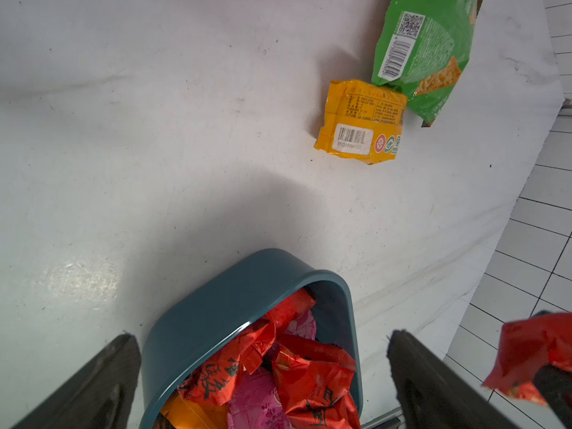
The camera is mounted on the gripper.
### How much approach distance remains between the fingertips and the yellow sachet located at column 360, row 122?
5.7 inches

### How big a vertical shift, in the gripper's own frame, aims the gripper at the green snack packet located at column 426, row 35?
3.8 inches up

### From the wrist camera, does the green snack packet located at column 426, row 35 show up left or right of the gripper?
right

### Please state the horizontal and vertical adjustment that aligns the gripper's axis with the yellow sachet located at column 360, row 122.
3.4 inches to the right, 1.5 inches up

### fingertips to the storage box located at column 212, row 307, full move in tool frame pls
1.0 inches to the left, 2.3 inches down, 2.6 inches forward

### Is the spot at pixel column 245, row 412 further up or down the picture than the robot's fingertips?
down

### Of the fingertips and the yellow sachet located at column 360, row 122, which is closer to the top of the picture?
the yellow sachet located at column 360, row 122

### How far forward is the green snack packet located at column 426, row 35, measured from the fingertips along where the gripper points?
6.8 inches

